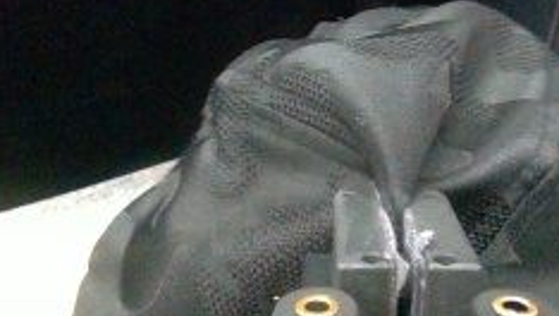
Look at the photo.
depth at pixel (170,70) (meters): 1.30
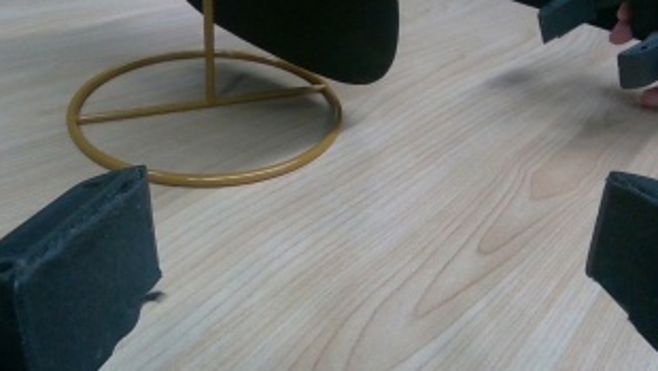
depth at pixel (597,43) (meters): 0.47
